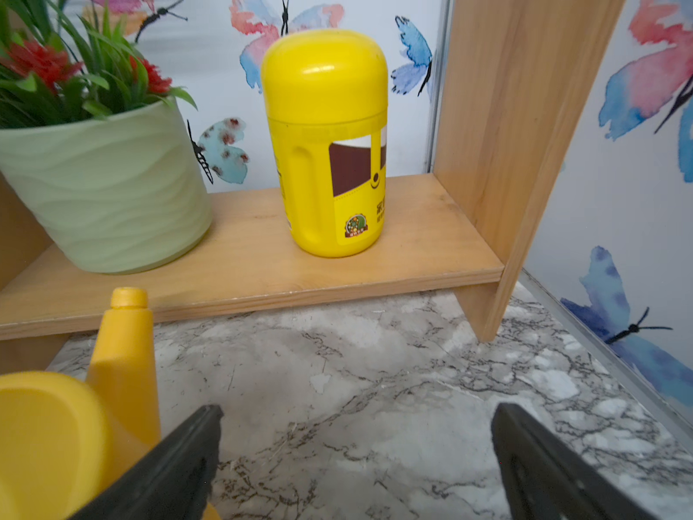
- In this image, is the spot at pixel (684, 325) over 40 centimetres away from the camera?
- No
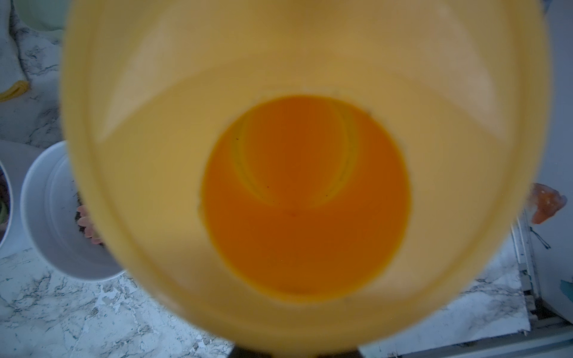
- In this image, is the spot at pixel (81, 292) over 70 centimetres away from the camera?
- No
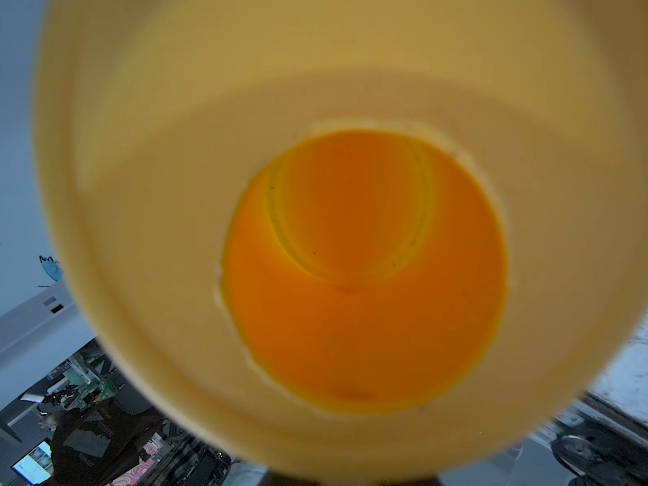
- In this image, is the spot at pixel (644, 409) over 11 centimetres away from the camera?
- Yes
